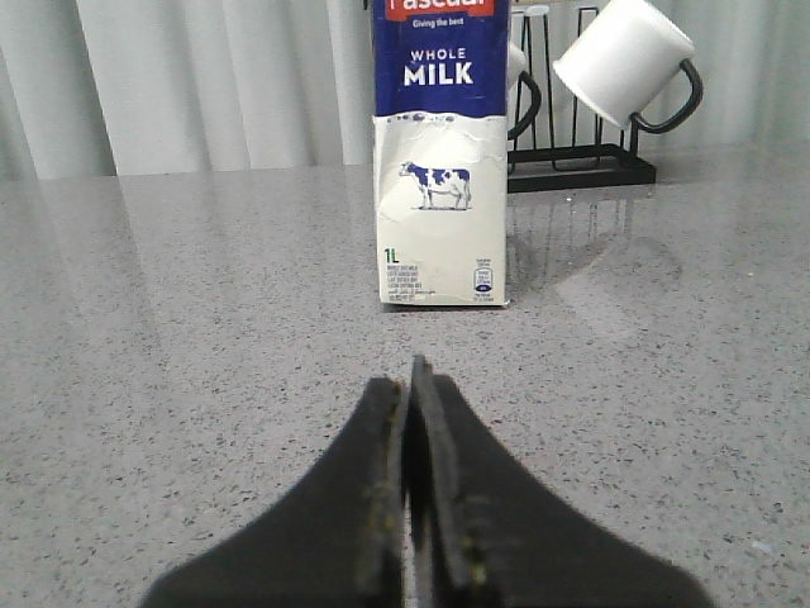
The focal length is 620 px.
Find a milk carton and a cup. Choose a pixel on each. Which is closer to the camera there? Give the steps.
Milk carton: pixel (439, 50), depth: about 31.6 cm
Cup: pixel (630, 50), depth: about 52.1 cm
Depths: 31.6 < 52.1
Closer to the camera: milk carton
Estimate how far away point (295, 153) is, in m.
0.79
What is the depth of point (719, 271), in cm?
39.4
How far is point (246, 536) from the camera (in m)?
0.07
